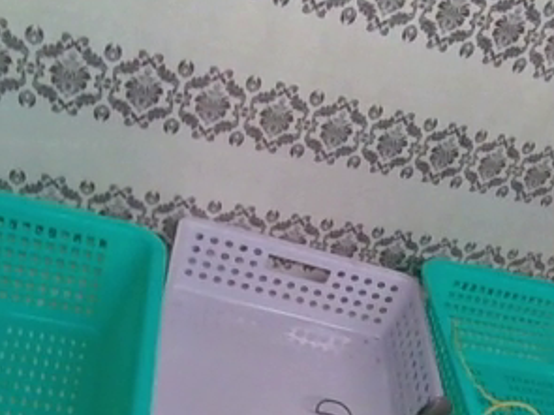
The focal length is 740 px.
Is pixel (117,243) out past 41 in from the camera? no
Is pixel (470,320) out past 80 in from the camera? no
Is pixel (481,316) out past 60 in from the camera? no
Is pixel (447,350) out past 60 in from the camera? no
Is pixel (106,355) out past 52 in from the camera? no
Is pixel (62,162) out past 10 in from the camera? yes
